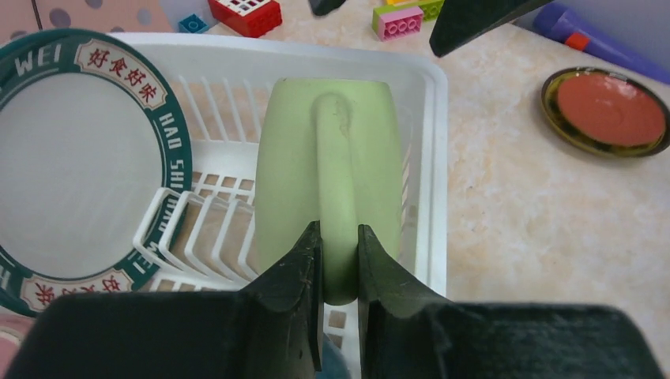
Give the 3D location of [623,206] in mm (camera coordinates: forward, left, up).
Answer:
(365, -306, -18)

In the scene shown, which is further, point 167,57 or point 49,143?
point 167,57

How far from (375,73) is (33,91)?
226 millimetres

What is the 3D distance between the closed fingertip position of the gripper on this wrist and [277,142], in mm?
51

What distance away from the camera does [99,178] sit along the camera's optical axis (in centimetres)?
26.2

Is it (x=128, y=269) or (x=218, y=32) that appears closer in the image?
(x=128, y=269)

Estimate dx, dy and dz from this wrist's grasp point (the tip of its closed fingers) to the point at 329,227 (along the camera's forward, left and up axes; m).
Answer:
(-0.028, 0.004, 0.006)

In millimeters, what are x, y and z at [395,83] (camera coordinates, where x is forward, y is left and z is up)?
(276, -44, 86)

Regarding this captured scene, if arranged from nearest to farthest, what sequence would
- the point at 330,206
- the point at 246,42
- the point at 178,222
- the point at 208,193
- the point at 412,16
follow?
1. the point at 330,206
2. the point at 246,42
3. the point at 178,222
4. the point at 208,193
5. the point at 412,16

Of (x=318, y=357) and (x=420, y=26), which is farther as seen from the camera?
(x=420, y=26)

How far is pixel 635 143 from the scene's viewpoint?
388mm

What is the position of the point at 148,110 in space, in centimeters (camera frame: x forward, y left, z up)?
(29.8, 16.8, 7.0)

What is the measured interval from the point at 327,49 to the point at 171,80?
0.484ft

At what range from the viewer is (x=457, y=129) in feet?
1.39

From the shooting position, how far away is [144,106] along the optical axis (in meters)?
0.29

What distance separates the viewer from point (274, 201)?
0.514 feet

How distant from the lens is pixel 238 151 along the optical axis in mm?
378

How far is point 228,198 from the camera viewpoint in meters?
0.36

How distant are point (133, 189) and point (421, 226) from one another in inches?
9.87

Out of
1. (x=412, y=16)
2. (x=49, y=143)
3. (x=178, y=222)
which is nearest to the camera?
(x=49, y=143)

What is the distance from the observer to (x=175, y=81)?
1.017ft

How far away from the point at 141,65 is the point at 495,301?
367 millimetres

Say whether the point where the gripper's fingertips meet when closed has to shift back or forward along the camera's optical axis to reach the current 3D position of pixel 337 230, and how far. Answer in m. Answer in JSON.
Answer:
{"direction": "back", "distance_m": 0.029}

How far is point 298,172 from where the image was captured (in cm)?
15.2

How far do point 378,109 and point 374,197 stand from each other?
0.135 ft

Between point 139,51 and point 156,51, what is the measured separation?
0.01 metres

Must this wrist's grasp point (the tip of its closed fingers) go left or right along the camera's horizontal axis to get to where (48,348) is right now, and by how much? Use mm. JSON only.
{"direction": "left", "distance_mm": 26}
